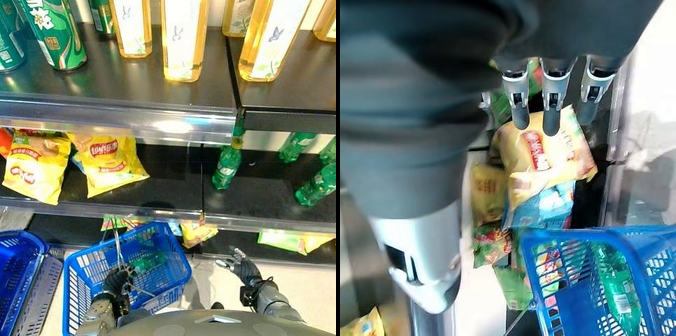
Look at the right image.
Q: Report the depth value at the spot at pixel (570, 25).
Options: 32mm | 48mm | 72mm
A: 72mm
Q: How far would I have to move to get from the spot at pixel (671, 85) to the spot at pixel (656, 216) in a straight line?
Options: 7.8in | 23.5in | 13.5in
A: 13.5in
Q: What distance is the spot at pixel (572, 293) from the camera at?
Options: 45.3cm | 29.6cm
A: 45.3cm
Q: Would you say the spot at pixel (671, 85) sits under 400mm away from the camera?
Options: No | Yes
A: No
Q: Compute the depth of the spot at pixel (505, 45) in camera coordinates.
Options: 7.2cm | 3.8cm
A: 7.2cm
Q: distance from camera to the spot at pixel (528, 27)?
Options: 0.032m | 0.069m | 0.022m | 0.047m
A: 0.069m
